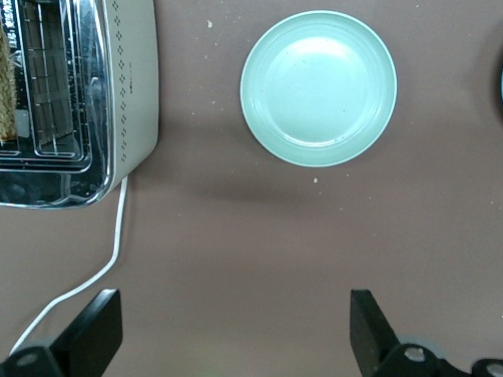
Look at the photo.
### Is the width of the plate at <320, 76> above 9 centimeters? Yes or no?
yes

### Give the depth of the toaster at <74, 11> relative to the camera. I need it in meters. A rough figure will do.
approximately 0.32 meters

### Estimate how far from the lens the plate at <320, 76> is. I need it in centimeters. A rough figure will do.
approximately 51 centimeters

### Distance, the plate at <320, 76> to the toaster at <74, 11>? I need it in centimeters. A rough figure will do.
approximately 30 centimeters

